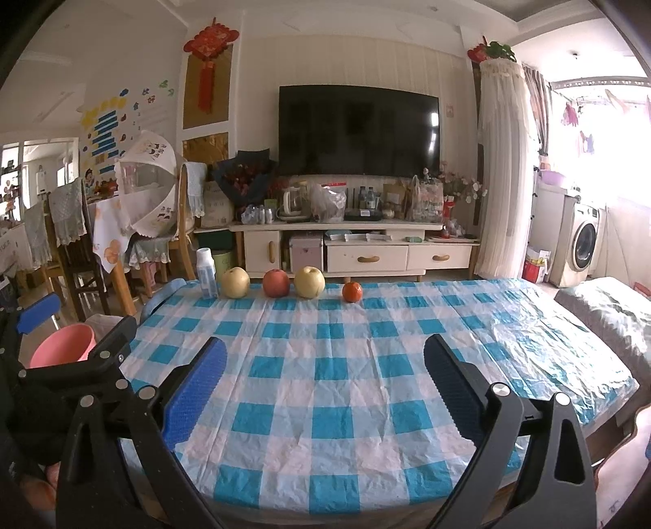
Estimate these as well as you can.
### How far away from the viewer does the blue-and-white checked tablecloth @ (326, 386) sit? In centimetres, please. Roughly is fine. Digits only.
37

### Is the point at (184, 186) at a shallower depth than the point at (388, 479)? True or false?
false

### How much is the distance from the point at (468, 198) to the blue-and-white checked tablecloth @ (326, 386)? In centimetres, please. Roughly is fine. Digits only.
176

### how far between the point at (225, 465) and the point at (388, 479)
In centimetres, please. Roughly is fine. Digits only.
20

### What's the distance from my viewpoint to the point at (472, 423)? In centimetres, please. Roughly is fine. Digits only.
6

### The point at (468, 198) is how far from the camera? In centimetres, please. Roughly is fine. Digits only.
160

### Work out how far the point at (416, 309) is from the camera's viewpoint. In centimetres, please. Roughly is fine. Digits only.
58

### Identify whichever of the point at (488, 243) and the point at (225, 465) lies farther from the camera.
point at (488, 243)

